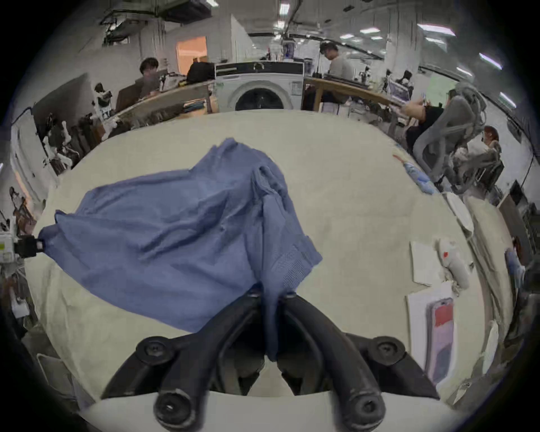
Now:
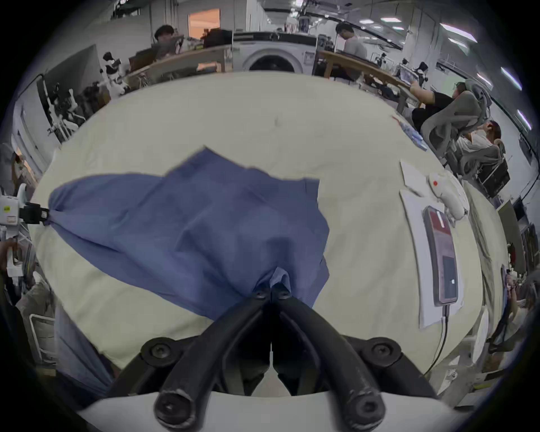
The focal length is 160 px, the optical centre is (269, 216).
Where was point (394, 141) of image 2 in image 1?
[402, 203]
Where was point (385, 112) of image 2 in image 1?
[386, 151]
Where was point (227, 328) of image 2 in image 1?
on the gripper
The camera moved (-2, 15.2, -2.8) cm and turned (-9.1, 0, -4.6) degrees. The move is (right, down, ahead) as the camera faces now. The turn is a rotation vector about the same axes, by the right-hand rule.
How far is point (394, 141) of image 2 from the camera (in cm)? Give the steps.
Same point in image 1: (402, 203)
Lens distortion: too large to triangulate
Depth by eye ≈ 31.3 cm
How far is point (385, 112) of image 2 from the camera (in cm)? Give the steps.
Same point in image 1: (386, 151)
Lens distortion: too large to triangulate
Depth by eye ≈ 46.3 cm
